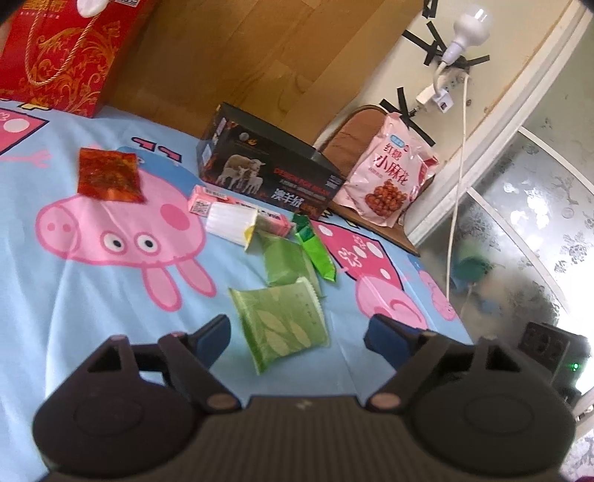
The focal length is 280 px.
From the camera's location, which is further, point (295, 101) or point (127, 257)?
point (295, 101)

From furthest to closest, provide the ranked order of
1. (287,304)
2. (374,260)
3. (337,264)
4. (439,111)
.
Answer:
1. (439,111)
2. (374,260)
3. (337,264)
4. (287,304)

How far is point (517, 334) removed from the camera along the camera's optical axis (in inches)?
20.30

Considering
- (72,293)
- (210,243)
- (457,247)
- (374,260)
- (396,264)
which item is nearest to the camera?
(72,293)

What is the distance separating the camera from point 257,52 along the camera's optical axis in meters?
0.363

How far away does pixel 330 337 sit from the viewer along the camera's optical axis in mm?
246

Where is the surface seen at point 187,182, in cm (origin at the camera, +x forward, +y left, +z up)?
(28.8, 13.2, 8.2)

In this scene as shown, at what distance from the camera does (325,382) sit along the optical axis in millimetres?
206

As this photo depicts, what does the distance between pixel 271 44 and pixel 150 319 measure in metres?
0.444

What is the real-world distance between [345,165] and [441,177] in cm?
34.8

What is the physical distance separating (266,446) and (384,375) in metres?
0.243

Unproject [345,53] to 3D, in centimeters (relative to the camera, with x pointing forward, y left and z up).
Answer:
(39.7, -7.6, 36.1)

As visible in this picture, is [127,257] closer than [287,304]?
Yes

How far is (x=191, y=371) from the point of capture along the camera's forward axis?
0.072 metres

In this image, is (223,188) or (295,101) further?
(295,101)

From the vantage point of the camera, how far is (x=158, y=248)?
0.646 feet

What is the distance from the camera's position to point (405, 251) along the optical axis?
62.0 centimetres

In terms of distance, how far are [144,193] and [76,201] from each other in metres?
0.074

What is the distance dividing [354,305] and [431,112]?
1.789 ft

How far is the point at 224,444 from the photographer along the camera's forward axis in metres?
0.045

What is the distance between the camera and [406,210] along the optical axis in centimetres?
79.5

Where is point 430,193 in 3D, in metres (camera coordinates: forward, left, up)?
(0.746, -0.375, 0.181)

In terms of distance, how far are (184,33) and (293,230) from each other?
36.6 centimetres
